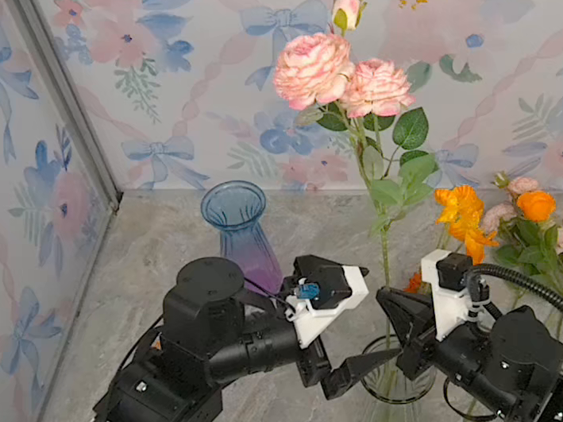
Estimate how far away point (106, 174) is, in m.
1.203
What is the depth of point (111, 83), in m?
1.062
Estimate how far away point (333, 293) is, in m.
0.508
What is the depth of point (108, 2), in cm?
94.9
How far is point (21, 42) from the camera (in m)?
0.955
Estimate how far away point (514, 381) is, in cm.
56.6
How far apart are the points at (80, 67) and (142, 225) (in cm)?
31.1
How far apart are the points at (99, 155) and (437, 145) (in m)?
0.670
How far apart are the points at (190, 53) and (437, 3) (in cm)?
42.5
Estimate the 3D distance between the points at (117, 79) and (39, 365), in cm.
51.6
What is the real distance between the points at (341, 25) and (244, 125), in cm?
65.3
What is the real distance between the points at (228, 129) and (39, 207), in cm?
36.0
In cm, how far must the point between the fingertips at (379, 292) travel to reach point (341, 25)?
31.5
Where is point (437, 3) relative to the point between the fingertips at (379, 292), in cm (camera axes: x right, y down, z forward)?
10.0, -44.9, 23.8
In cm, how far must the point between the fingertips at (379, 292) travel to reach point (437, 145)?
55.2
